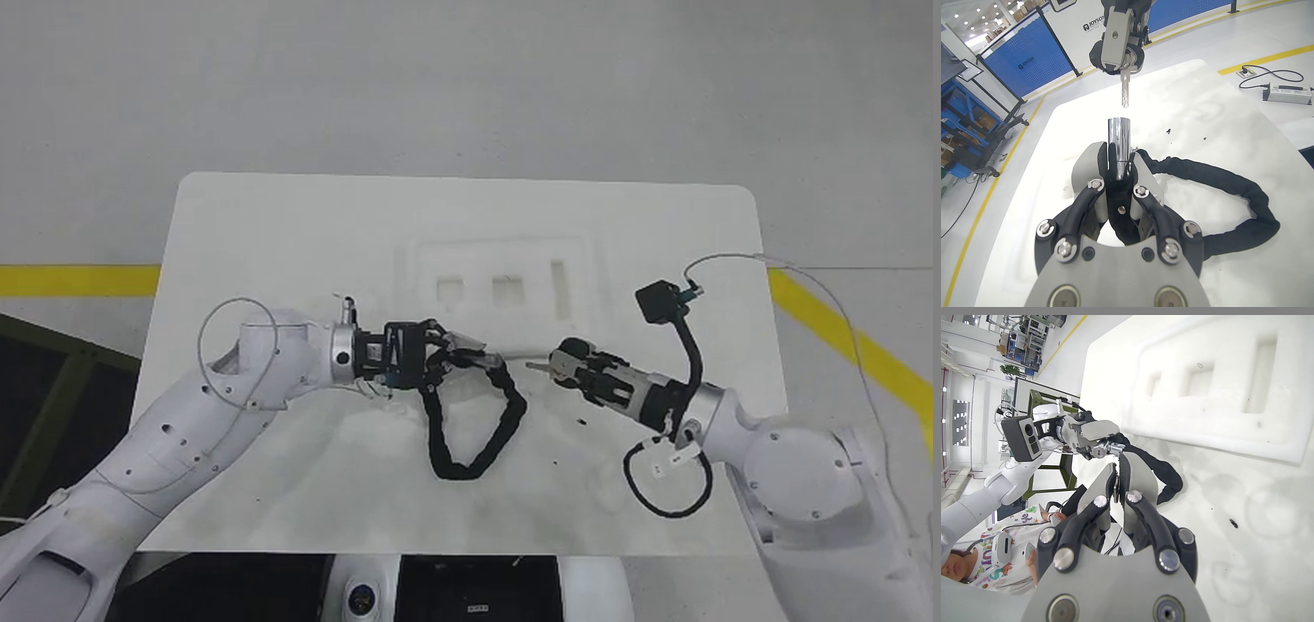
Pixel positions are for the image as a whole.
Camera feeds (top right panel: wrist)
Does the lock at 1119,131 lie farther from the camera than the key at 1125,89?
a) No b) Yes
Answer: a) No
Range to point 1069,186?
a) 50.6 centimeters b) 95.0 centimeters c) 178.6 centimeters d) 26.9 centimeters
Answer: d) 26.9 centimeters
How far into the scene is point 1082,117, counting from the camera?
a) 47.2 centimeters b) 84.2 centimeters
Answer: a) 47.2 centimeters
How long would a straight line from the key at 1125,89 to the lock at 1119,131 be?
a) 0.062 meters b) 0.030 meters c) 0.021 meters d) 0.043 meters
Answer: a) 0.062 meters
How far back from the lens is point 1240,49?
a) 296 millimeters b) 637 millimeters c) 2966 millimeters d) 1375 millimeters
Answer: d) 1375 millimeters
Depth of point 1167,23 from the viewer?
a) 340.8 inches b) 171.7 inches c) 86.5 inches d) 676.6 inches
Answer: c) 86.5 inches
